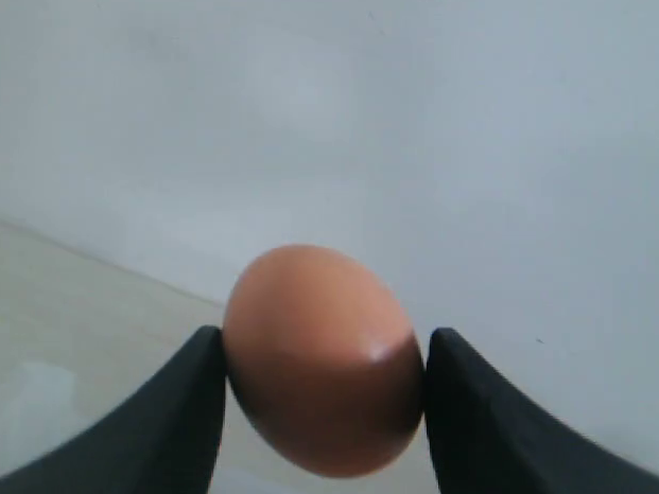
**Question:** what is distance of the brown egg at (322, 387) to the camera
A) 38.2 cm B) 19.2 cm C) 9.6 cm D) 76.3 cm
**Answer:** C) 9.6 cm

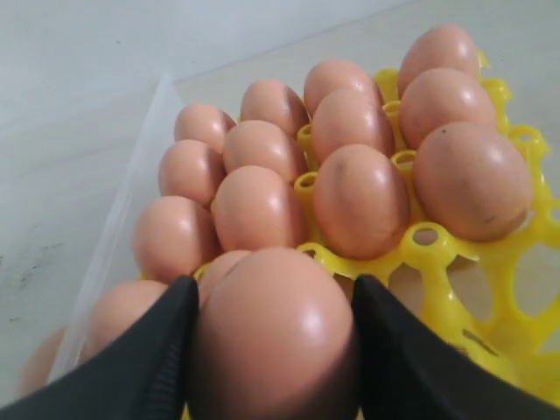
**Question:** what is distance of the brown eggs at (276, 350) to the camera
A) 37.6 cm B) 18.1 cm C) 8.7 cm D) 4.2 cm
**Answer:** C) 8.7 cm

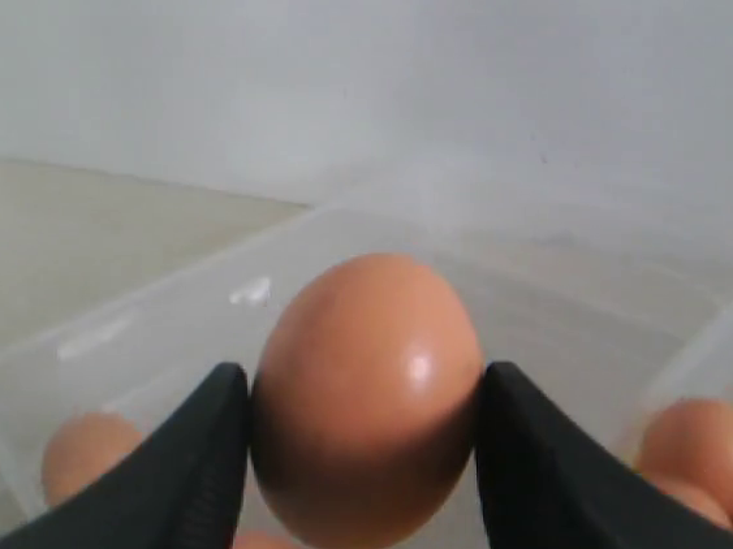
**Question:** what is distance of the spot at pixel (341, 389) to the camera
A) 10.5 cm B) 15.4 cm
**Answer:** A) 10.5 cm

